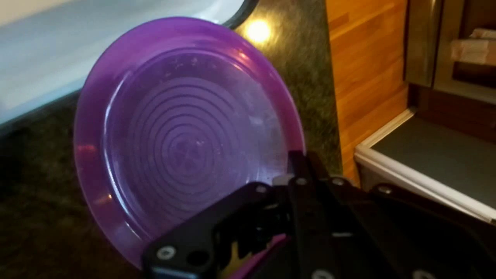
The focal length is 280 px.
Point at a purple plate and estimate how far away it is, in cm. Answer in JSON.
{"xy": [188, 132], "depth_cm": 19.7}
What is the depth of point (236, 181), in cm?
20.2
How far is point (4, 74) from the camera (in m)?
0.26
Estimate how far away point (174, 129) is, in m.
0.20
